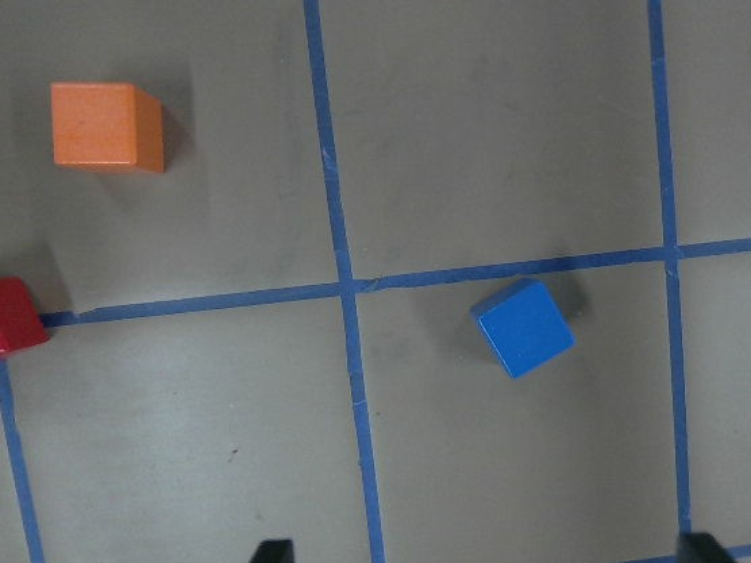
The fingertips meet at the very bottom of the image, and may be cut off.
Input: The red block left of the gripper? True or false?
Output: true
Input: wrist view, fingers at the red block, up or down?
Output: up
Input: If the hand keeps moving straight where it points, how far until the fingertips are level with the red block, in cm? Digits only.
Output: 25.3
